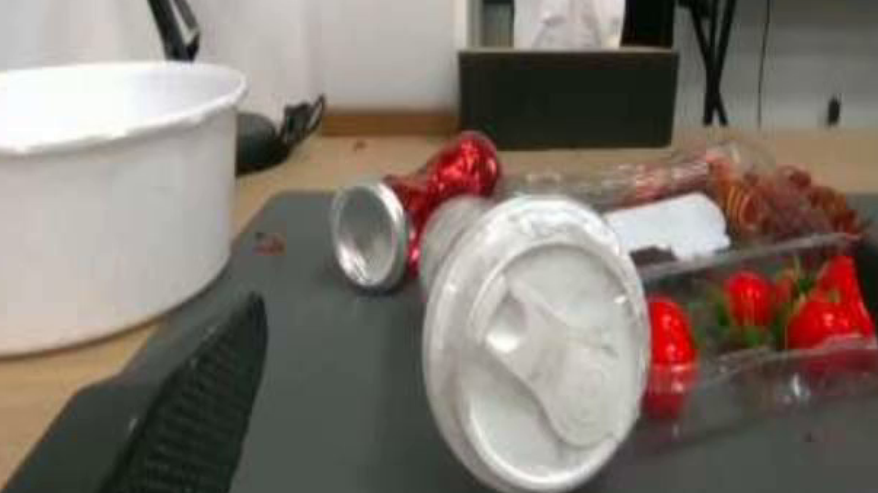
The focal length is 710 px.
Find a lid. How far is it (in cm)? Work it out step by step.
Position in the image: (538, 342)
Edges: (422, 347), (648, 347)
Apparent span = 648 − 422 = 226 px
Actual span ≈ 8.8 cm
Distance = focal length × actual span ÷ apparent span = 710 × 8.8 ÷ 226 = 27.6 cm
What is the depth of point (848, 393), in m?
0.35
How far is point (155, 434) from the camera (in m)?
0.09
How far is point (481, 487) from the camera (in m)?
0.31
